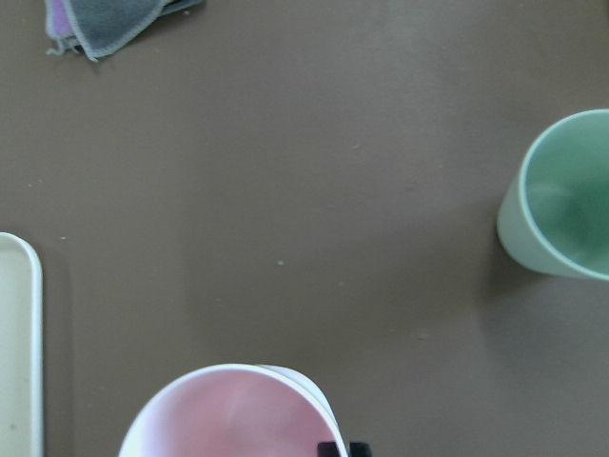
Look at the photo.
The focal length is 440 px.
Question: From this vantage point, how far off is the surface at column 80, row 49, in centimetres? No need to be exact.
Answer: Roughly 35cm

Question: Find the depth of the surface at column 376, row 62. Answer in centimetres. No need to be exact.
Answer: Roughly 31cm

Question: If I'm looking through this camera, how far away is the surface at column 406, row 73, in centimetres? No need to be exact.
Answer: Roughly 30cm

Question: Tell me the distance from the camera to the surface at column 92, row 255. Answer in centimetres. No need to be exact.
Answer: Roughly 32cm

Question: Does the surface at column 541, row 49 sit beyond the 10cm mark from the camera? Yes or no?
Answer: Yes

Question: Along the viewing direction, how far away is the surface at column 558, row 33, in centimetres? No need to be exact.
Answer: Roughly 29cm

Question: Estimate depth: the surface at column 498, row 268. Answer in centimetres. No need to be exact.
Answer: Roughly 27cm

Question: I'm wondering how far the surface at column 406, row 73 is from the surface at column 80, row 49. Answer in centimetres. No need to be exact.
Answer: Roughly 26cm

